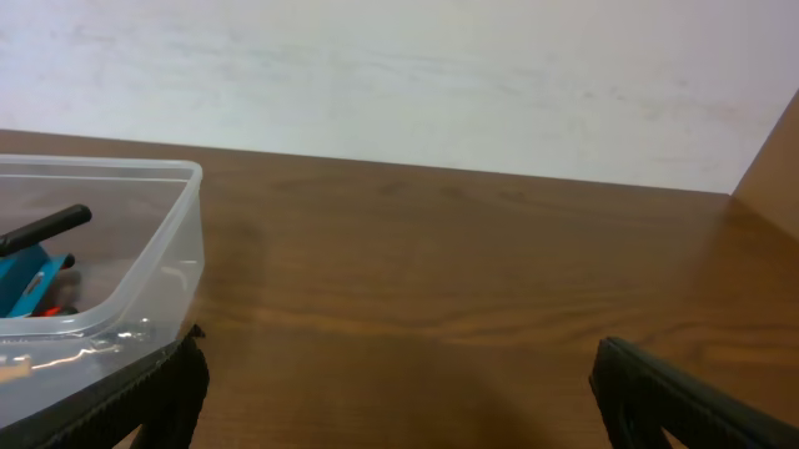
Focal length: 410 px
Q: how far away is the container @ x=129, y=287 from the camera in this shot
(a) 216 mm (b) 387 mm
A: (a) 216 mm
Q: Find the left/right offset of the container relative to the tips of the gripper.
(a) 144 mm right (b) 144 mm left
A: (b) 144 mm left
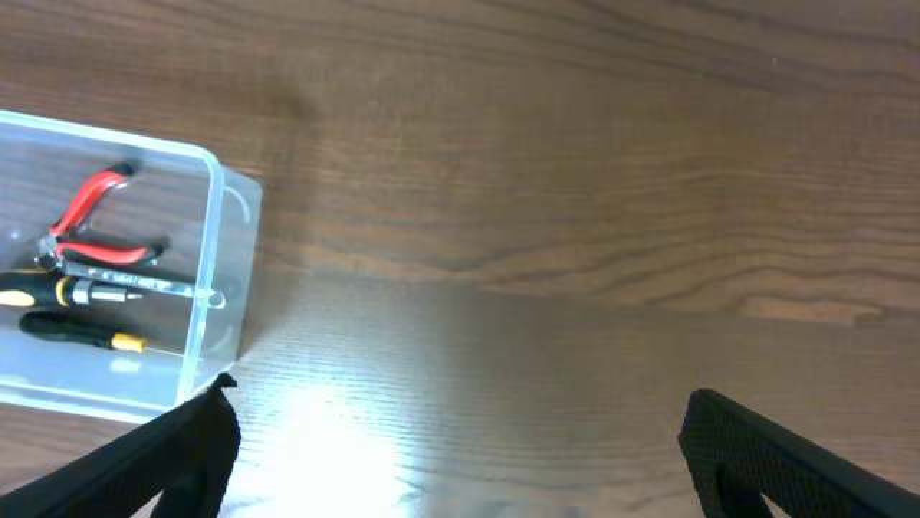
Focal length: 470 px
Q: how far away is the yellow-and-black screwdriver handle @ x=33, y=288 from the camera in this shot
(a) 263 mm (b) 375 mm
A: (b) 375 mm
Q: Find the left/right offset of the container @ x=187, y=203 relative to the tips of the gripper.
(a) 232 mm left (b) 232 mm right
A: (a) 232 mm left
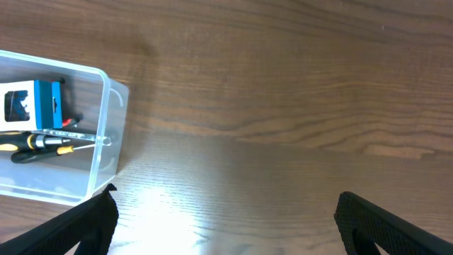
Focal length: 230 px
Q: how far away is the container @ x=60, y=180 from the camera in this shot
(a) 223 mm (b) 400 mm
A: (b) 400 mm
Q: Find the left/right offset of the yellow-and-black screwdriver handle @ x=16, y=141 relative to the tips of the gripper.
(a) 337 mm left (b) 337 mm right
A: (a) 337 mm left
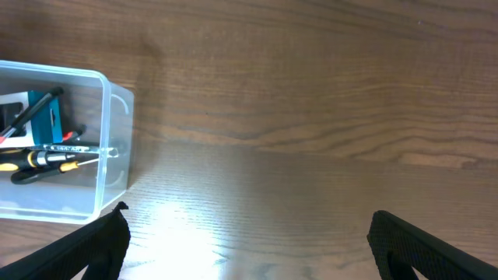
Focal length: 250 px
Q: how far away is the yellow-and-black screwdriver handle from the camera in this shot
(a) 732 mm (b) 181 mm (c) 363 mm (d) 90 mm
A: (c) 363 mm
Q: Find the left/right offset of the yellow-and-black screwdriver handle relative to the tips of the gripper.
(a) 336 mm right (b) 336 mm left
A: (b) 336 mm left
